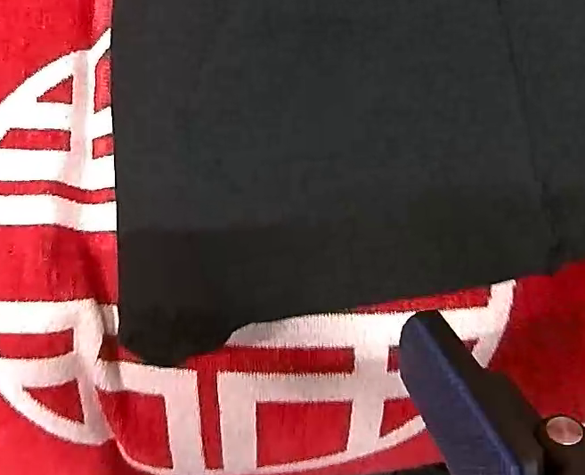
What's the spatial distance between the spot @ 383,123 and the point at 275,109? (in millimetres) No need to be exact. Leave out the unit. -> 41
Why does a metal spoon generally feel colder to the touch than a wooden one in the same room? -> Metal conducts heat away from the skin more quickly than wood does.
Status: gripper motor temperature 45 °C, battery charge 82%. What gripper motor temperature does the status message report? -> 45 °C.
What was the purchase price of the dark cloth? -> The price of the cloth cannot be determined from the photo.
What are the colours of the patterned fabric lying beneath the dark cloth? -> Red and white.
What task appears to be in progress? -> Handling or folding cloth, it appears.
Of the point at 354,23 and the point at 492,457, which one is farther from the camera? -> point at 354,23
